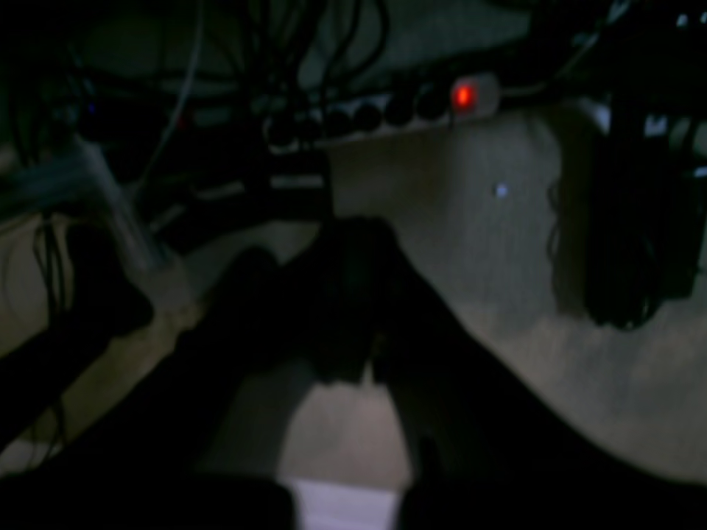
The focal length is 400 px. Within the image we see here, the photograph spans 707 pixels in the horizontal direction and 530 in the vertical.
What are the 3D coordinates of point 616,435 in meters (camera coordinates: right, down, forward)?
(0.493, 0.321, 0.752)

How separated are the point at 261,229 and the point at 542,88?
0.494m

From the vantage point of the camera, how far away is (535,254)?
630mm

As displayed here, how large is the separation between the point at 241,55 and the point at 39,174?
0.365 metres

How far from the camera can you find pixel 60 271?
0.925 metres

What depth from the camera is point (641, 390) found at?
2.273 ft

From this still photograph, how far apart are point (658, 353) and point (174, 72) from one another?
35.77 inches

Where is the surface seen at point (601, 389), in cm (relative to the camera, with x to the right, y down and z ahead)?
(44.0, 22.1, 71.3)

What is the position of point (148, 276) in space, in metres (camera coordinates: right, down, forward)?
(-0.448, 0.025, 0.864)

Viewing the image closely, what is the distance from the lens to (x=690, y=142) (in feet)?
1.616

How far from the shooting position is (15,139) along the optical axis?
78.0cm

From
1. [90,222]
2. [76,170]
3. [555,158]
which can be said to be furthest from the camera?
[90,222]

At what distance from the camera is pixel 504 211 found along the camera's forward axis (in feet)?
2.009

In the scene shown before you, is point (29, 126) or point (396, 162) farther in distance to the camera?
point (29, 126)

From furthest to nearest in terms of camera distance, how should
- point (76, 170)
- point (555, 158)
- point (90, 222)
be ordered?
point (90, 222) → point (76, 170) → point (555, 158)

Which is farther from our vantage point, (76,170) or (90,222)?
(90,222)

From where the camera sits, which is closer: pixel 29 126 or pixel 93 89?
pixel 93 89

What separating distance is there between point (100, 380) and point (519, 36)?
124.7 cm

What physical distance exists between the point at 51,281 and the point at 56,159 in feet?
1.429

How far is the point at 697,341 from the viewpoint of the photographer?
628 mm

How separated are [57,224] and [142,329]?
0.295m

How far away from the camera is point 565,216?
592 millimetres

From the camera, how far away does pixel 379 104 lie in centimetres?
49.8
